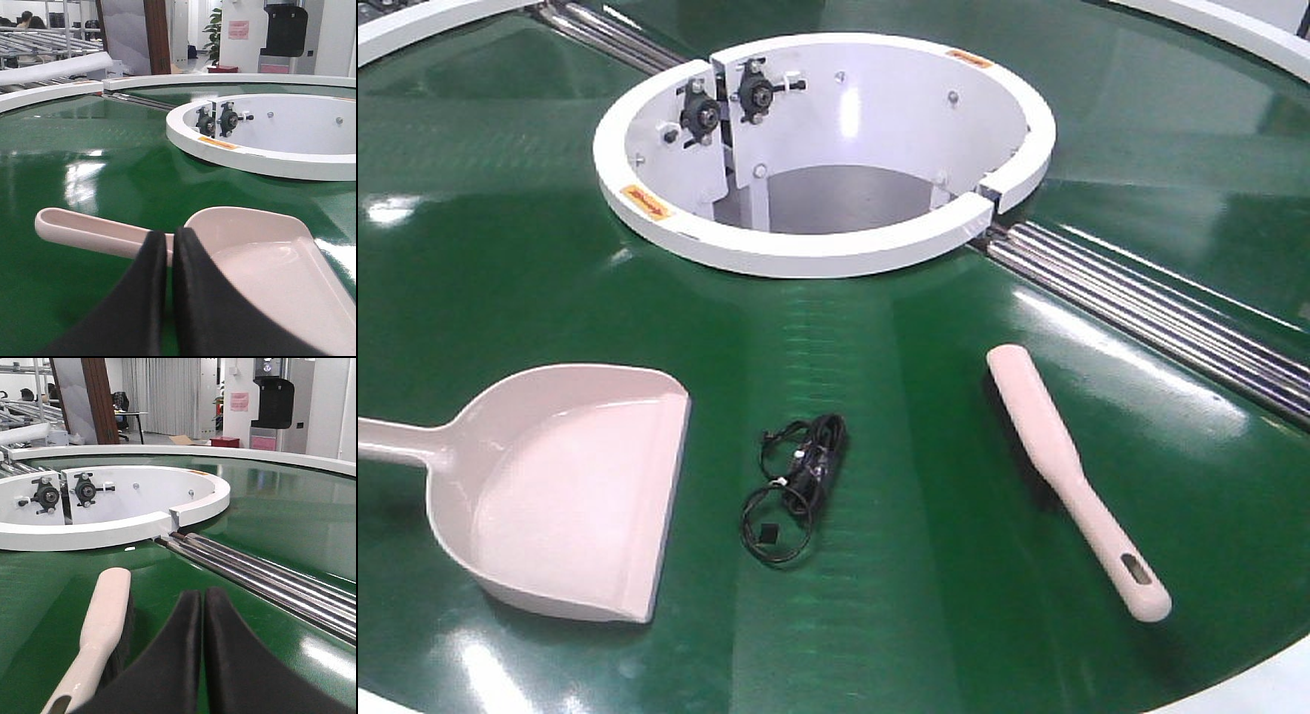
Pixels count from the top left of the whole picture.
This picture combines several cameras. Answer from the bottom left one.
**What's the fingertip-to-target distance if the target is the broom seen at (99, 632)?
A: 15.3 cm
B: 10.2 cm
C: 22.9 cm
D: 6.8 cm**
C

